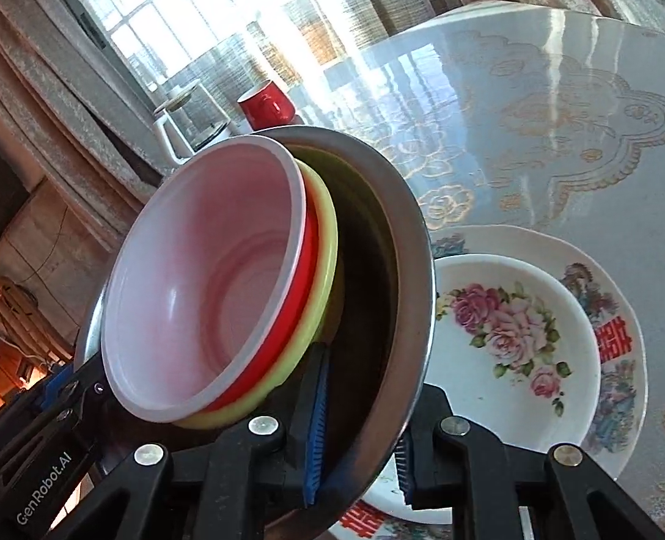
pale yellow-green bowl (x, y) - (324, 278)
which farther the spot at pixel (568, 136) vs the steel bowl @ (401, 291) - the spot at pixel (568, 136)
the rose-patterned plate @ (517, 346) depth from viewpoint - 7.6 inches
